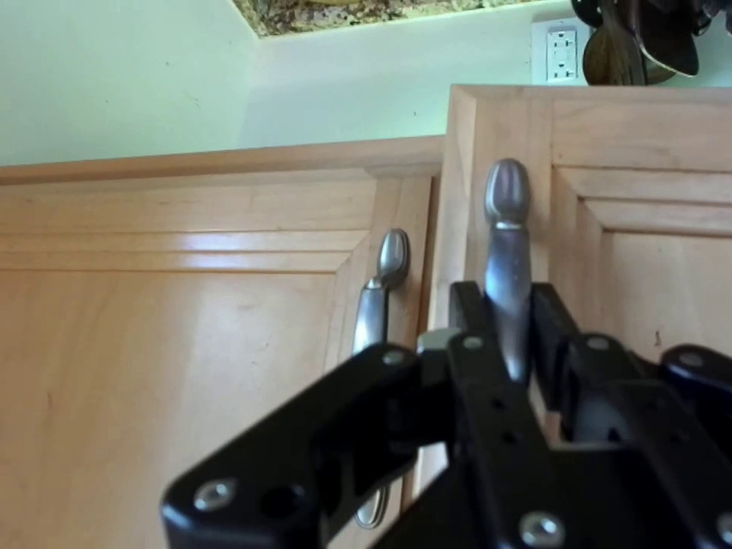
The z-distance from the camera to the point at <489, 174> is 18.8 cm.
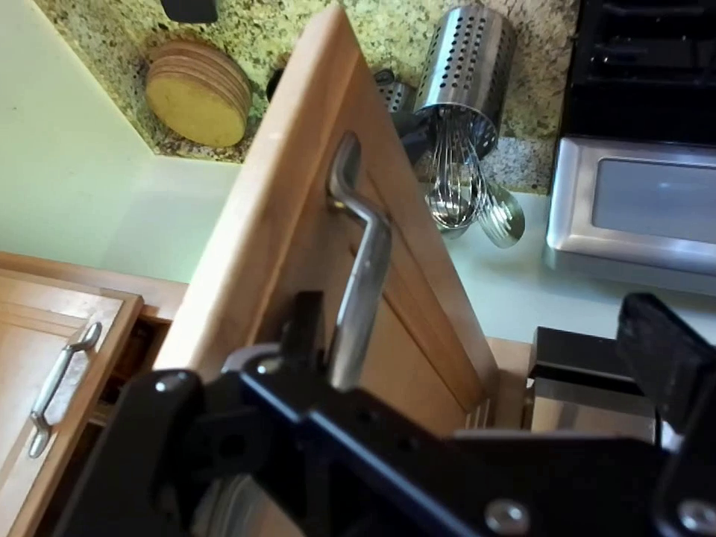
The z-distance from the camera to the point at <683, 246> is 64.6 cm.
